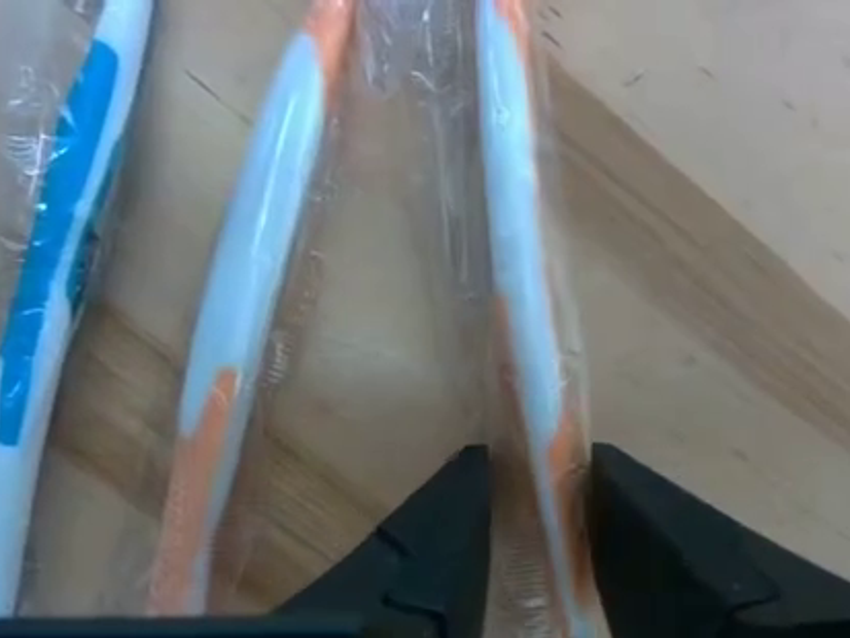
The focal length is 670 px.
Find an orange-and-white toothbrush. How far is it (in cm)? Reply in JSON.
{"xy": [252, 258], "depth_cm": 10.2}
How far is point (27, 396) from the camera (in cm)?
9.8
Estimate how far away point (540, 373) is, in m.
0.105
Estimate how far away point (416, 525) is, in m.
0.075
